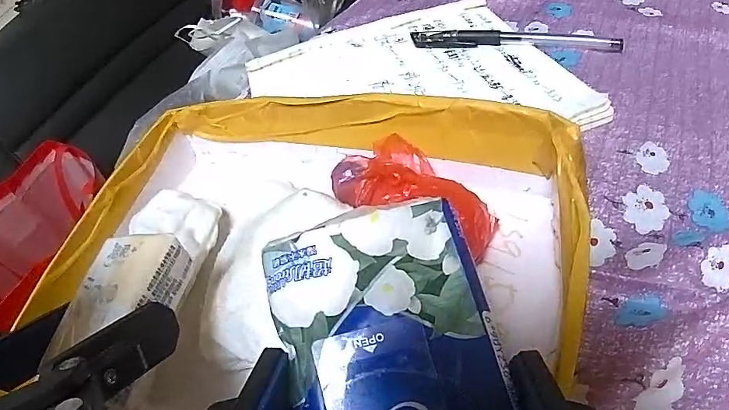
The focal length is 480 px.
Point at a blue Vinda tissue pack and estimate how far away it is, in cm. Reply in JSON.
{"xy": [402, 387], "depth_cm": 10.2}
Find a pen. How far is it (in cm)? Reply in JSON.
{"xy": [428, 39], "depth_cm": 31.1}
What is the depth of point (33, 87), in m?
0.778
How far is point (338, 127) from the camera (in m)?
0.225
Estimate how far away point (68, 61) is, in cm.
82.8
